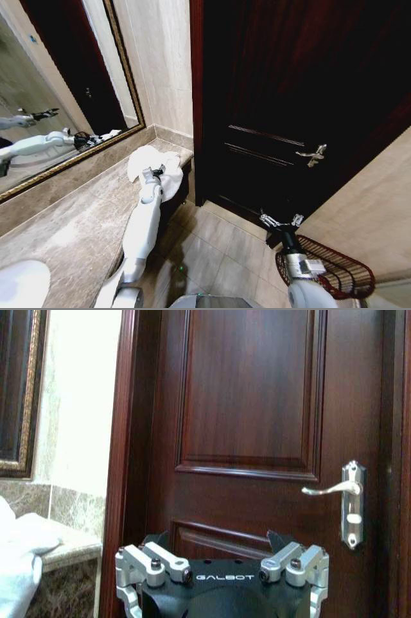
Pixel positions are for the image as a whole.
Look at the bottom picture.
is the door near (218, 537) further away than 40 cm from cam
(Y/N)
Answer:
Y
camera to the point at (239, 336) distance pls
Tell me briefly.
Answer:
60.9 cm.
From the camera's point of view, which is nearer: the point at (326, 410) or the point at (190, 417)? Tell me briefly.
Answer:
Going with the point at (326, 410).
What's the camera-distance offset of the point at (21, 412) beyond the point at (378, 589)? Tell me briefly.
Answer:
36.5 cm, approximately.
